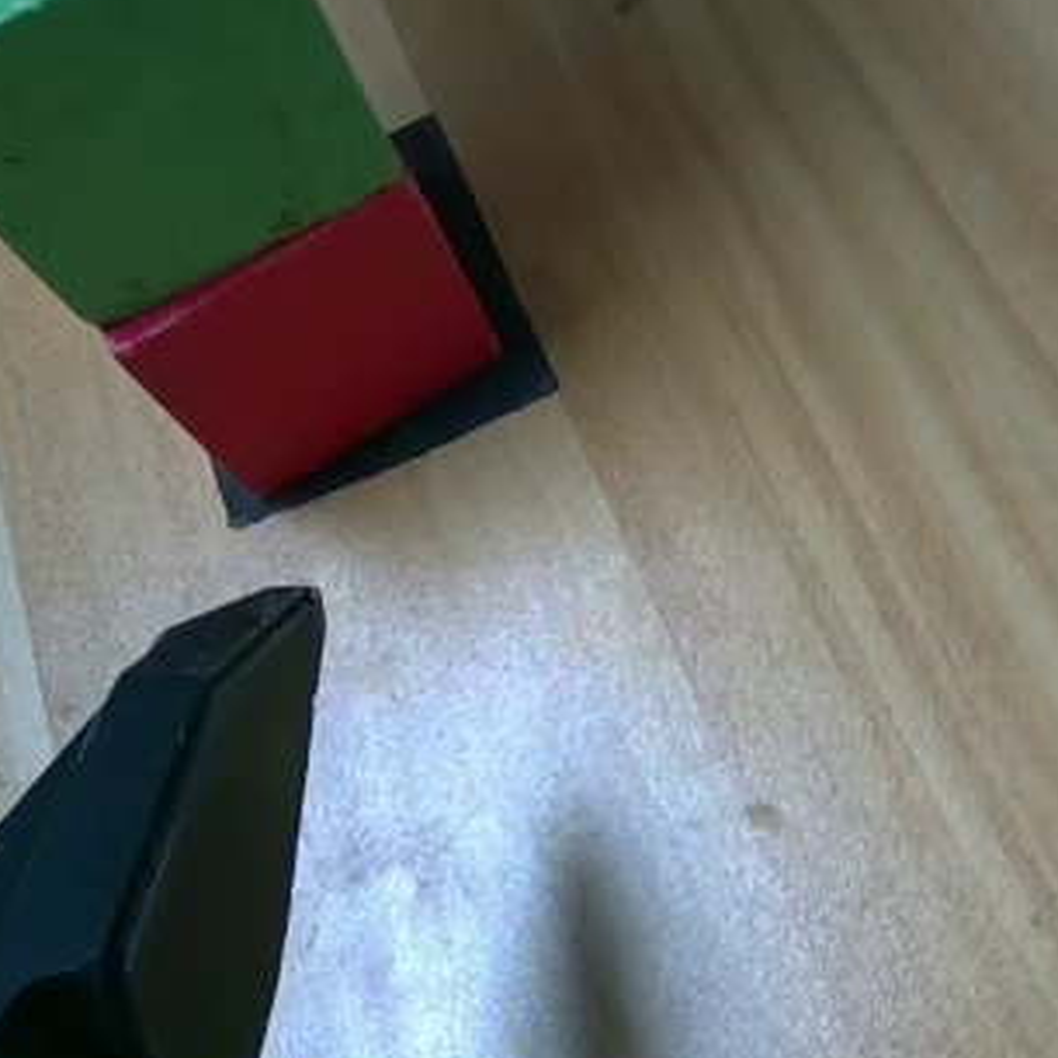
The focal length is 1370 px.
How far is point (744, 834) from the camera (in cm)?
15.7
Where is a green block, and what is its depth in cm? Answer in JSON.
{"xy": [81, 19], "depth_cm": 12.2}
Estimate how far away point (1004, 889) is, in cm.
14.8
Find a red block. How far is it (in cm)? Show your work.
Position in the image: (320, 341)
Edges: (178, 420), (462, 275)
Span in the image = sqrt((462 - 178)^2 + (420 - 275)^2) = 319 px
Real span: about 3.9 cm
Depth = focal length * real span / span in the image = 1370 * 3.9 / 319 = 16.7 cm
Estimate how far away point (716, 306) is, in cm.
18.6
